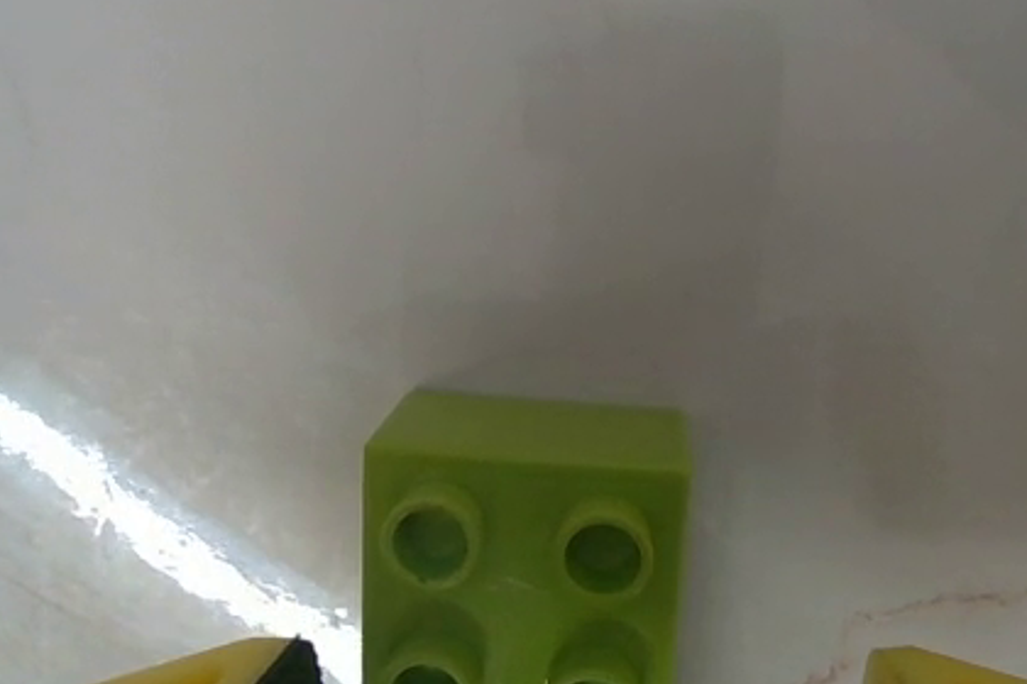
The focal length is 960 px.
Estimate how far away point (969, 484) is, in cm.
11.0
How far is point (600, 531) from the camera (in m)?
0.09
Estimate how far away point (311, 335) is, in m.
0.11
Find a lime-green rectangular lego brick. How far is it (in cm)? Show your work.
Pixel: (495, 428)
Endpoints: (384, 421), (686, 444)
Size in the image = √((686 − 384)² + (444 − 421)²) = 303 px
True size ≈ 3.1 cm
Distance = focal length × true size / size in the image = 960 × 3.1 / 303 = 9.8 cm
